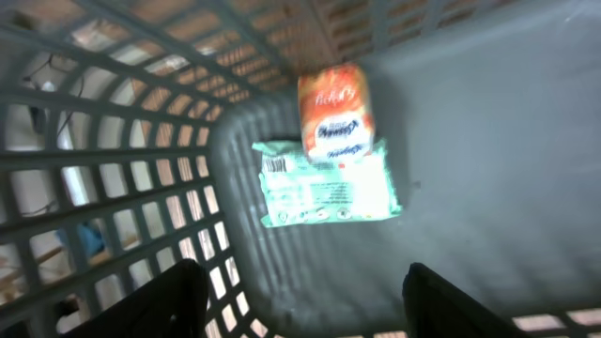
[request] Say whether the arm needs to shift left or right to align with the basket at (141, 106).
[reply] left
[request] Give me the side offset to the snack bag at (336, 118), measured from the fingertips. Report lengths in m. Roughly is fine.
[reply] 0.03 m to the right
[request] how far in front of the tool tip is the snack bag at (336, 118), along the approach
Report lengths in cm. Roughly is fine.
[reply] 15 cm
